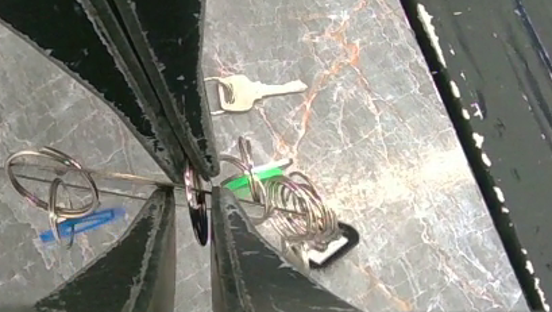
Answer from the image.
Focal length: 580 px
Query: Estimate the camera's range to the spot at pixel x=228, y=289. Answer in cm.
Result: Roughly 9.0 cm
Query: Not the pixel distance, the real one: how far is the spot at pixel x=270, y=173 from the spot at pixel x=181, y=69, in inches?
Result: Roughly 9.4 in
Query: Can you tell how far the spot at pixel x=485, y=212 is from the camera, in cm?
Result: Roughly 34.2 cm
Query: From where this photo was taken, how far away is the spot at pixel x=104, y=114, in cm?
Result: Roughly 34.9 cm
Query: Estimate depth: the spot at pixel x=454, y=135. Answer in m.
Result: Roughly 0.356 m
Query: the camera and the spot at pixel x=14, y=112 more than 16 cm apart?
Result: Yes
